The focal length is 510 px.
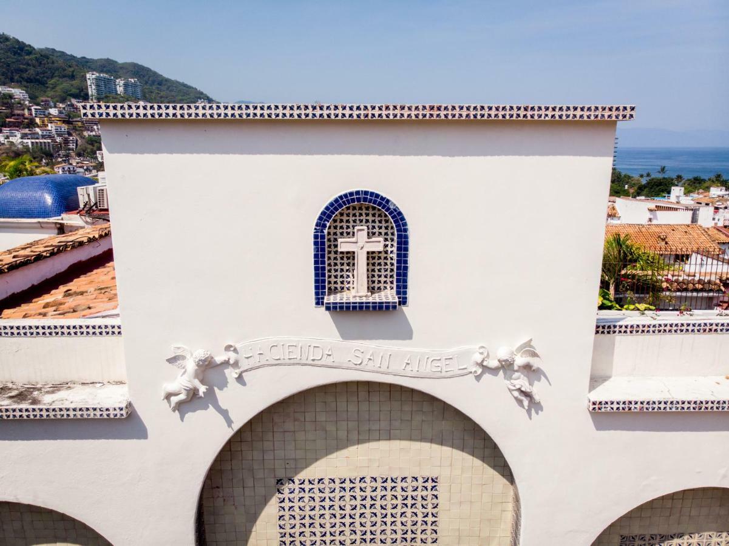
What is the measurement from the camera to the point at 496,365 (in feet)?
15.5

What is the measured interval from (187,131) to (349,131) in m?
1.36

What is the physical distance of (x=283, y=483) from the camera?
534cm

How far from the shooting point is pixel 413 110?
4188 millimetres

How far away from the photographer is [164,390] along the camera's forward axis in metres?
4.66

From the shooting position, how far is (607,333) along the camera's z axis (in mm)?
5055

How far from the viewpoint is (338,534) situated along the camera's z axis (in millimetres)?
5445

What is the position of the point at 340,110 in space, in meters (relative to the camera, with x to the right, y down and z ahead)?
(-0.20, -1.34, 4.18)

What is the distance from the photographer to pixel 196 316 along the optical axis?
458 centimetres

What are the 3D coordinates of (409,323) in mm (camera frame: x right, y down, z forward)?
(412, 459, 4637)

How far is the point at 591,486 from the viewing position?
16.5 feet

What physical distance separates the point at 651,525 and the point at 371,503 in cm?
307

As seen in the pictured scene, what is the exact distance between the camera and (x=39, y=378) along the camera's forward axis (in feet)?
16.3

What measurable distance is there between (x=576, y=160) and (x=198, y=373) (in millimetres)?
3863

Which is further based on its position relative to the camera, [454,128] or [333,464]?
[333,464]

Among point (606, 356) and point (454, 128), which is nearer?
point (454, 128)

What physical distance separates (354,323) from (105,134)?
104 inches

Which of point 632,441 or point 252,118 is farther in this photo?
point 632,441

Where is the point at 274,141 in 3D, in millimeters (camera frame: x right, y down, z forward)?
(-762, -1119, 4289)

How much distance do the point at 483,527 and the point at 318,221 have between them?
12.4 ft

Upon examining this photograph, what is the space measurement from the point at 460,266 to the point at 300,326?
5.10 feet
